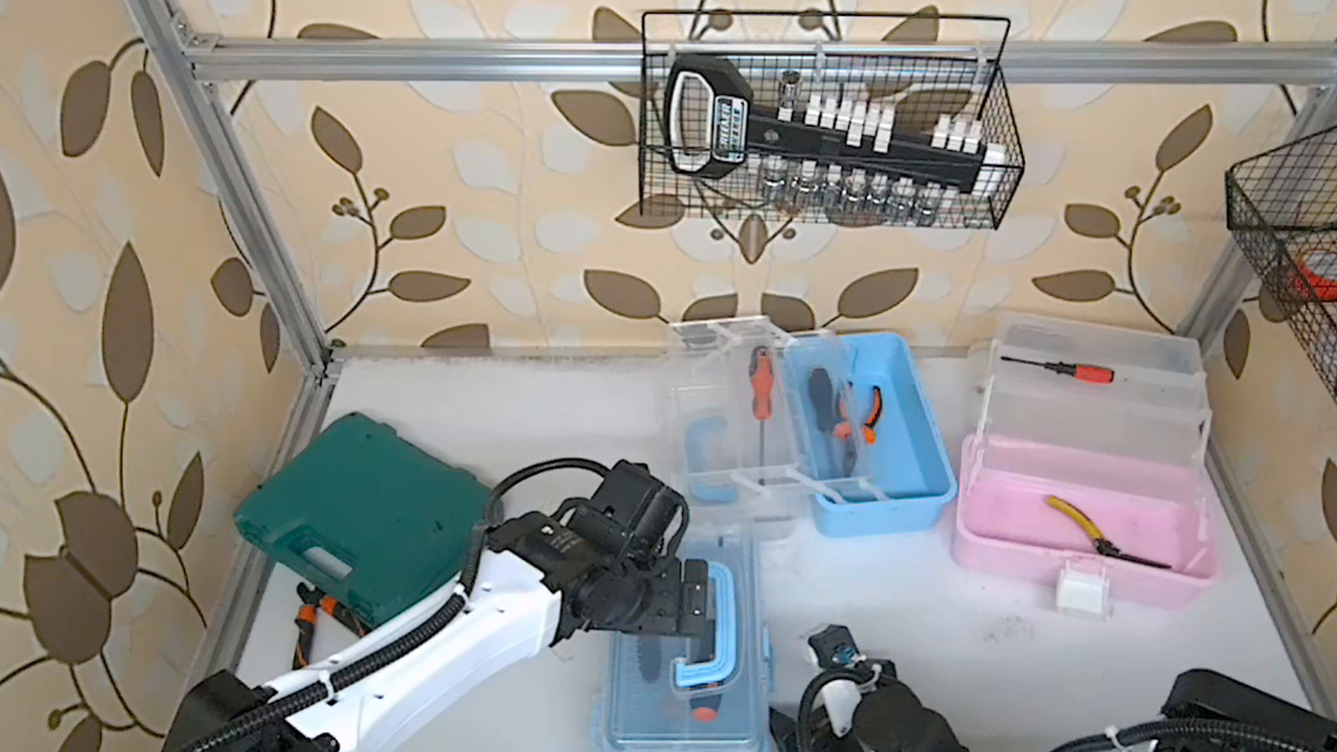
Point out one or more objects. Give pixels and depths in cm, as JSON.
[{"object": "red small screwdriver", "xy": [1098, 374], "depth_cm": 104.2}, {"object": "red tape roll", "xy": [1326, 273], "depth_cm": 82.0}, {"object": "black socket set holder", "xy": [714, 129], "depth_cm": 88.0}]
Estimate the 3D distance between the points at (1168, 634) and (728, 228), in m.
0.675
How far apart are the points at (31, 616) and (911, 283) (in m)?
0.998
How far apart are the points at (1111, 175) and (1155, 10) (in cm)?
18.7
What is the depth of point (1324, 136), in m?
0.832
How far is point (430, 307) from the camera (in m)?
1.202
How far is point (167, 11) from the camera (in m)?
0.893
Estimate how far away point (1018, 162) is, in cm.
84.0
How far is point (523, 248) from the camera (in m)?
1.132
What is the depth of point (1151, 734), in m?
0.528
